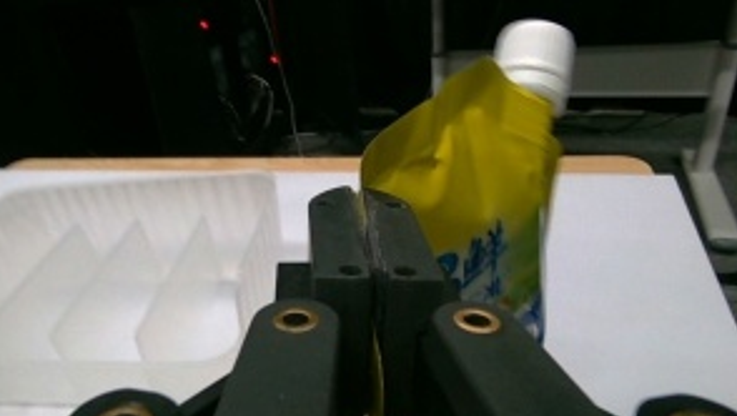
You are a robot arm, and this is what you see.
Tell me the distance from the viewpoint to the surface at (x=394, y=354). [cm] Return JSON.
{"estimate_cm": 8.0}
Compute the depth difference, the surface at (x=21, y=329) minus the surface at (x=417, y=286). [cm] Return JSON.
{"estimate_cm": 27.2}
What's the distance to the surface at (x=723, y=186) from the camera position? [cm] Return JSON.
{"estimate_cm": 166.9}
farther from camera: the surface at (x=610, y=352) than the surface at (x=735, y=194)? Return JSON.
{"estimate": false}
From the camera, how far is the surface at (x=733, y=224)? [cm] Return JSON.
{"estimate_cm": 144.3}
